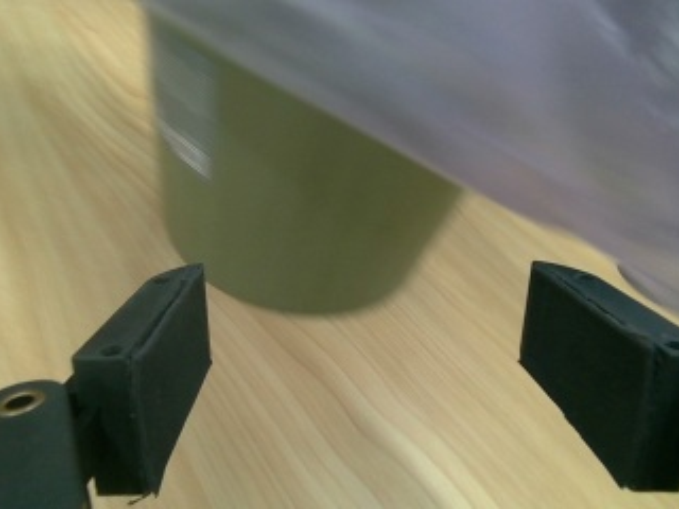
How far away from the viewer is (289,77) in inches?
6.00

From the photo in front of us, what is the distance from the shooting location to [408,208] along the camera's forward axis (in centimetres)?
20.3

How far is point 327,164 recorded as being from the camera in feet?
0.576

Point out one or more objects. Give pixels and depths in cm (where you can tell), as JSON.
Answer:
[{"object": "blurred bag", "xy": [514, 96]}, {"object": "bin", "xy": [300, 213], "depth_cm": 19.3}]

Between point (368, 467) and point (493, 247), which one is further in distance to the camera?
point (493, 247)

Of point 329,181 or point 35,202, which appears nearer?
point 329,181

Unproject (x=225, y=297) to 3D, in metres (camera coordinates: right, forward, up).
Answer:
(-0.059, 0.237, -0.023)

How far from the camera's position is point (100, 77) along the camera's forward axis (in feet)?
1.210

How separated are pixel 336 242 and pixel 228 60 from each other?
0.087 meters

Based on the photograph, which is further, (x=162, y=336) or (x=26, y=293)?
(x=26, y=293)

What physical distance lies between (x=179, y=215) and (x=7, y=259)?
0.085m

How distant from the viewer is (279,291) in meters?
0.231

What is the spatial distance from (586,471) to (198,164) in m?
0.231

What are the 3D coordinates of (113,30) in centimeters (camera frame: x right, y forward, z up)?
(-22.0, 43.9, 21.8)

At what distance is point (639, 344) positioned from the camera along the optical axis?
0.224 ft

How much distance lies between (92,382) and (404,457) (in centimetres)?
16.9

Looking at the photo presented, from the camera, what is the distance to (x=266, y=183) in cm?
18.6

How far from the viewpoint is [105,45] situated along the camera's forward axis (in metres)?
0.412
